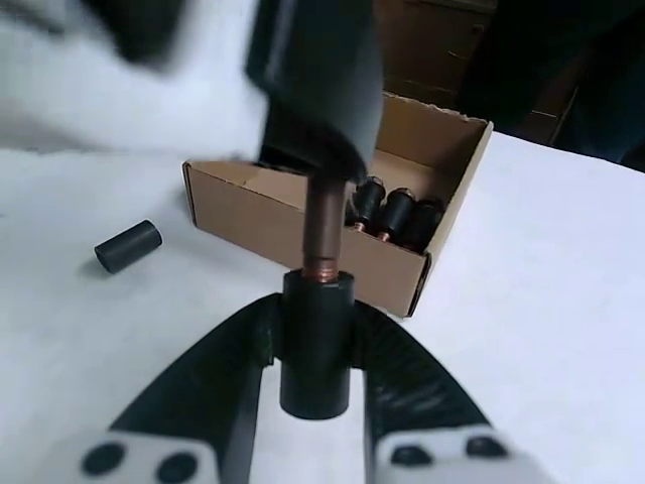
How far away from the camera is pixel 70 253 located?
0.906ft

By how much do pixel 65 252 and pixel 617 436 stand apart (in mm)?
318

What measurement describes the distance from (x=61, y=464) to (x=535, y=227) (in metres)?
0.329

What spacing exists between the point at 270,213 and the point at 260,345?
148mm

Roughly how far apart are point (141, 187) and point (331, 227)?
0.822 ft

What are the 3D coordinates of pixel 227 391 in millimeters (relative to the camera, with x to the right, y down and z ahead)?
(-21, 30, 92)

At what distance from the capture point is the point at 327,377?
126 mm

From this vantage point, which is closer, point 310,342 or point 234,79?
point 234,79

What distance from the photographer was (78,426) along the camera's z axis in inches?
7.84

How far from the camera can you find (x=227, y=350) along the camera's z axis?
0.107m

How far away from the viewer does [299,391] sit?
0.419 ft

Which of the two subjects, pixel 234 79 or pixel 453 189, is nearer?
pixel 234 79

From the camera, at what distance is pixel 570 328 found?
270mm

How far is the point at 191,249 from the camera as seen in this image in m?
0.285

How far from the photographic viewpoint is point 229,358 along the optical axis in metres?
0.103

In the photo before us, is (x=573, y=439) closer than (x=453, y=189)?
Yes

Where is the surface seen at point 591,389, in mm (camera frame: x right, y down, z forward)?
(137, 78, 241)
